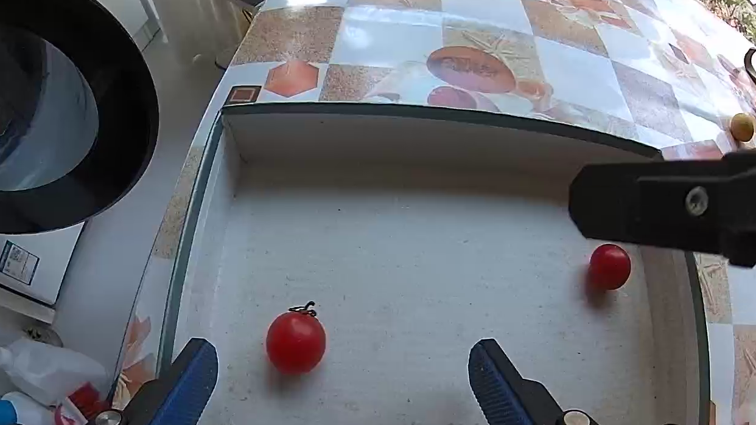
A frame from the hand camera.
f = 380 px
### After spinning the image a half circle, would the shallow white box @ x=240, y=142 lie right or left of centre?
right

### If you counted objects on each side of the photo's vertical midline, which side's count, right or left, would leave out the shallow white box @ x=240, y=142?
right

